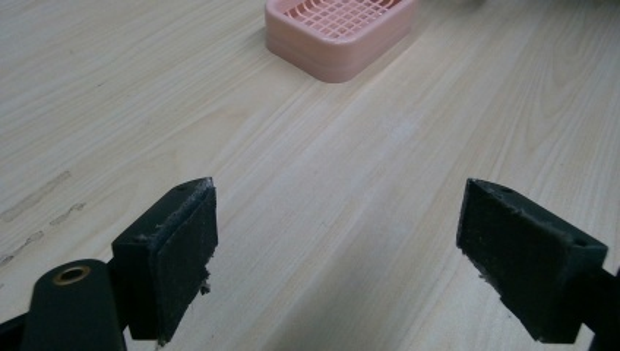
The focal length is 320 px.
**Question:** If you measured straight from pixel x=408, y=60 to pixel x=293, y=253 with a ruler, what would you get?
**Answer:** around 0.193 m

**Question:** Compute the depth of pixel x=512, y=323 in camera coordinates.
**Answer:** around 0.160 m

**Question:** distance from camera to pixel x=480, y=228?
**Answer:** around 0.087 m

